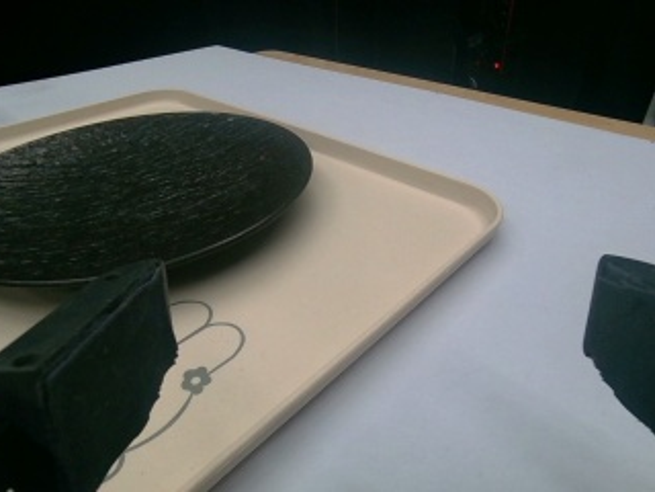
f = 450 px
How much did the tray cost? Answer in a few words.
Can't tell from the photo.
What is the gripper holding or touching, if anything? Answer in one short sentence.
The gripper's jaws are open and it isn't holding anything.
Estimate the distance between the camera and the plate at [113, 189]. Reply in plain English.
Relative to the camera, the plate at [113, 189] sits at a depth of 0.271 m.
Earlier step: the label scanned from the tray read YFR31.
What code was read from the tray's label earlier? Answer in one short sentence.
The code read from the tray's label was YFR31.
What's the 3D distance point [127, 240] to the plate at [113, 189]? Reply in plain English.
The real-world distance between point [127, 240] and the plate at [113, 189] is approximately 0.068 m.
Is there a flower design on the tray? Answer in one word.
Yes
Could you check if point [604, 351] is closer to the camera than 0.05 m? Yes or no?
No
